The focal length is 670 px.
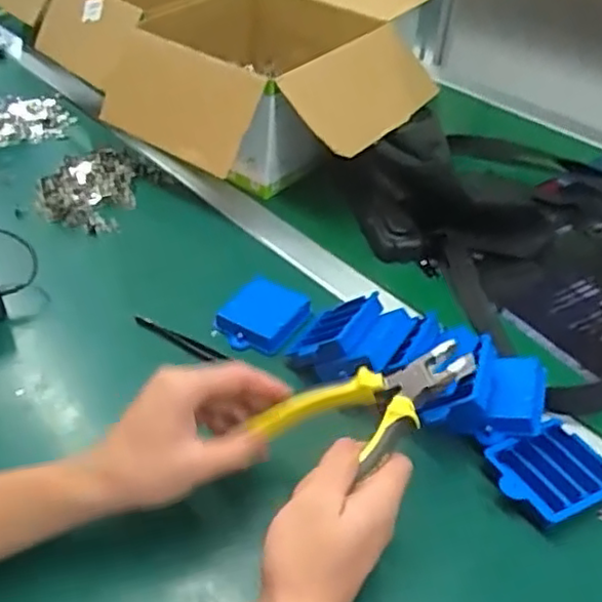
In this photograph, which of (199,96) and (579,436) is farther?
(199,96)

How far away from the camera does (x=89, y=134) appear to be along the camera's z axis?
0.81 metres

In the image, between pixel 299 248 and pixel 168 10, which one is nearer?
pixel 299 248

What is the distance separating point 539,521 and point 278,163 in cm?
45.6

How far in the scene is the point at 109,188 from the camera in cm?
72.1

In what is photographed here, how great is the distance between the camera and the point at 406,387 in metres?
0.43

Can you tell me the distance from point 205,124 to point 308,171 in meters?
0.15

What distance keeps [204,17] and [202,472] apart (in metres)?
0.61

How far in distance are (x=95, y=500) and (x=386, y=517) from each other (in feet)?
0.55

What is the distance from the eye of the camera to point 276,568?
13.73 inches

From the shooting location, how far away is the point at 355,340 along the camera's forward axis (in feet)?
1.70

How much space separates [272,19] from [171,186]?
0.26 metres

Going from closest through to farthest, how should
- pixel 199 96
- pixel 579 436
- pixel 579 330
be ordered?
pixel 579 436, pixel 579 330, pixel 199 96

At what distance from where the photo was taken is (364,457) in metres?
0.40

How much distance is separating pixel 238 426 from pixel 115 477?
0.09m

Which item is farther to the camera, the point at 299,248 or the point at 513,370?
the point at 299,248

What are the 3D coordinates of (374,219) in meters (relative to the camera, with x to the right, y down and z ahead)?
(0.070, -0.079, 0.679)

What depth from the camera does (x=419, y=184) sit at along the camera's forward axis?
0.67 metres

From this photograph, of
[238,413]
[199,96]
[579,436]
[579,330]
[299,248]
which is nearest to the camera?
[238,413]

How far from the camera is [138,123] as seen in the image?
846 millimetres

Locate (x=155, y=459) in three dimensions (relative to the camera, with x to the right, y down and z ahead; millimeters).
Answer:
(-87, 94, 385)

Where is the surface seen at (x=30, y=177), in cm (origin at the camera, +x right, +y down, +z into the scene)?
(-30.6, -13.9, 73.6)

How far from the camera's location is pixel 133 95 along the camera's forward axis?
2.662ft
